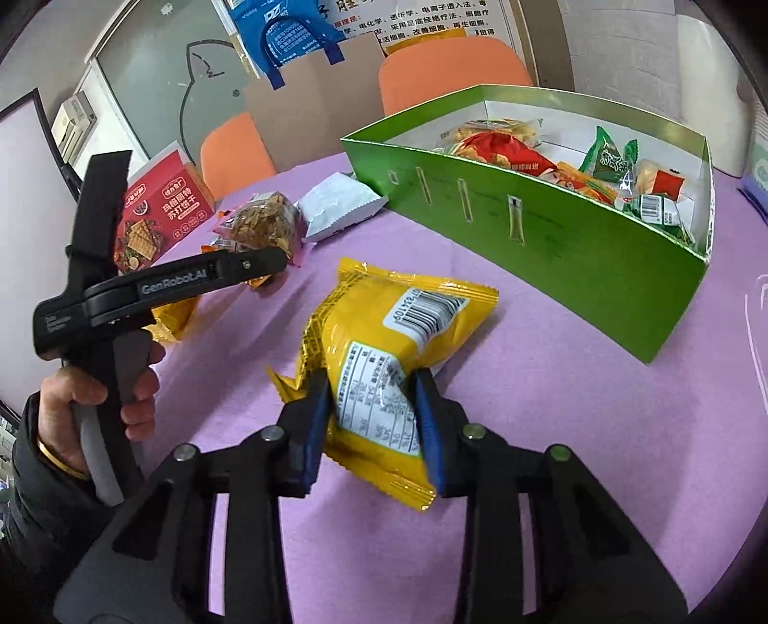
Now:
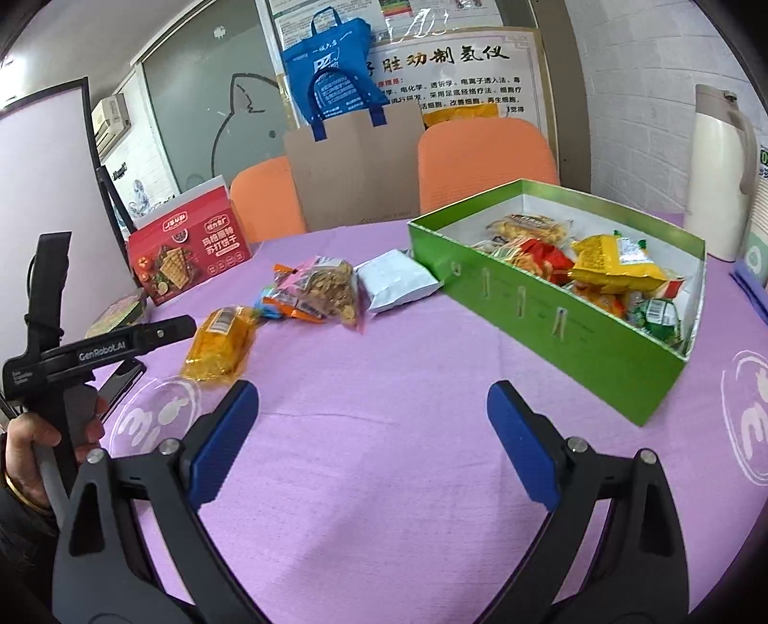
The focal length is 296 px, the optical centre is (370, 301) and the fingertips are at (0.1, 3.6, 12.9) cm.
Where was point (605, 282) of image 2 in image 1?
[584, 178]
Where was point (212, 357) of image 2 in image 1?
[161, 318]
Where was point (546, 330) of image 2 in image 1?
[503, 233]
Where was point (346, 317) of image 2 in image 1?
[283, 251]
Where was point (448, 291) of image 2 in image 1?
[395, 207]
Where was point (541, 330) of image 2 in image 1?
[499, 235]
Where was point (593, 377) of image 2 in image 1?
[574, 292]
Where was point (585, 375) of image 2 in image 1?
[563, 289]
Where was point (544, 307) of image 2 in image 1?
[494, 202]
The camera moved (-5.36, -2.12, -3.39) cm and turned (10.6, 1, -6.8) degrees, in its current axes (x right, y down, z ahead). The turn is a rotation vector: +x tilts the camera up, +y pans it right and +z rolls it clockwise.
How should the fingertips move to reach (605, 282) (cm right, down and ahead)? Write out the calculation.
Match in image 1: (584, 178)
Lens distortion: too large to triangulate
Depth by eye ≈ 18.0 cm
Right of the camera ≈ 18.7 cm
Down from the camera ≈ -1.6 cm
From the fingertips = (right, down, depth) − fingertips = (18.7, -1.6, 18.0) − (0.1, 3.6, 12.9) = (18.6, -5.2, 5.1) cm
Would the fingertips close on that exact spot? no
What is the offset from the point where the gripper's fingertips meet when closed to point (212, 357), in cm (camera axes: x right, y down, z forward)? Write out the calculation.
Match in image 1: (161, 318)
Lens distortion: too large to triangulate
Depth by eye ≈ 24.4 cm
Right of the camera ≈ -14.7 cm
Down from the camera ≈ 5.2 cm
From the fingertips = (right, down, depth) − fingertips = (-14.7, 5.2, 24.4) − (0.1, 3.6, 12.9) = (-14.8, 1.6, 11.5) cm
Would the fingertips close on that exact spot? no
